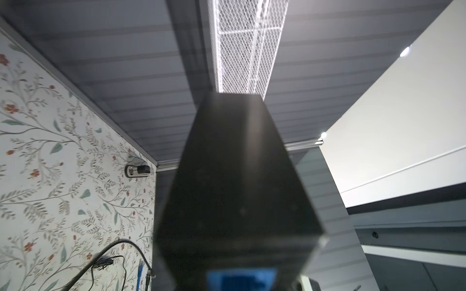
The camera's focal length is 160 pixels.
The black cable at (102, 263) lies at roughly three hundred ninety-nine millimetres from the camera.
